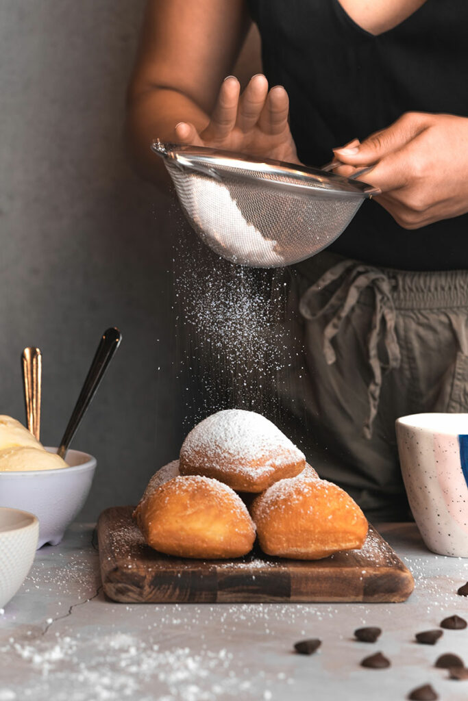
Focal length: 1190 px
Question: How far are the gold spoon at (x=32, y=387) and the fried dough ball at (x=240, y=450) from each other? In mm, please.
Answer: 214

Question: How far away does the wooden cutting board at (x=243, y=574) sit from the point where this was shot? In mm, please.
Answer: 693

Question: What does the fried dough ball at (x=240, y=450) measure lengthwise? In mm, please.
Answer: 78

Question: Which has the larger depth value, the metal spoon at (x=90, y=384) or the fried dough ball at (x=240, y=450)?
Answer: metal spoon

